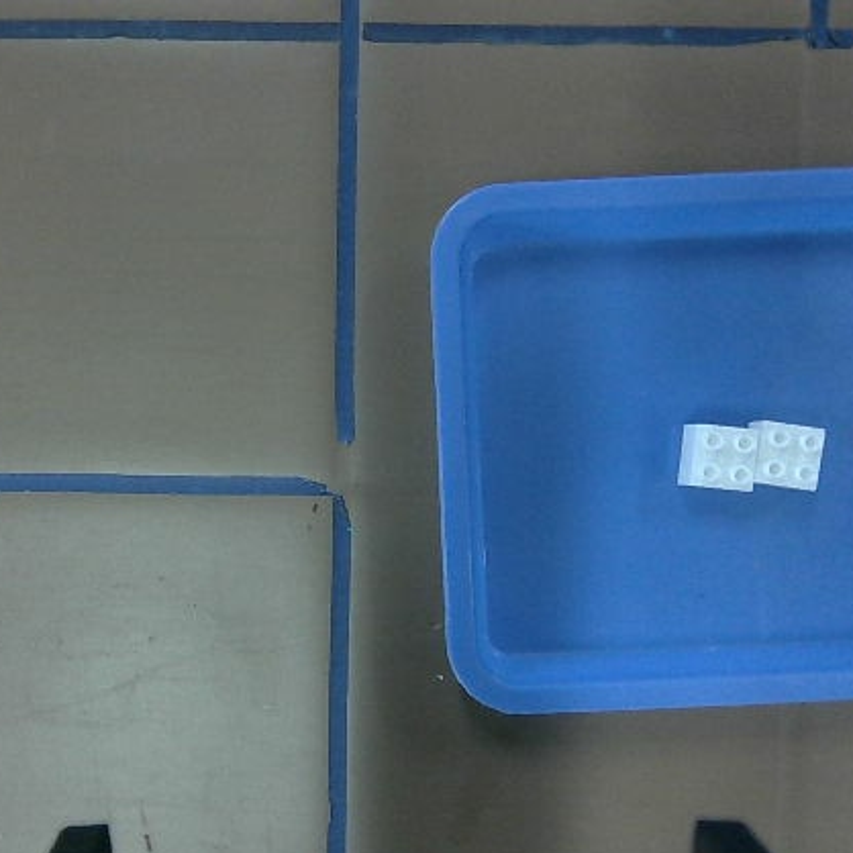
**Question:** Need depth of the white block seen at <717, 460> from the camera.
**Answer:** 48.1 centimeters

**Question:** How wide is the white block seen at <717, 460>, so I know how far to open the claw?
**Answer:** 3.5 centimeters

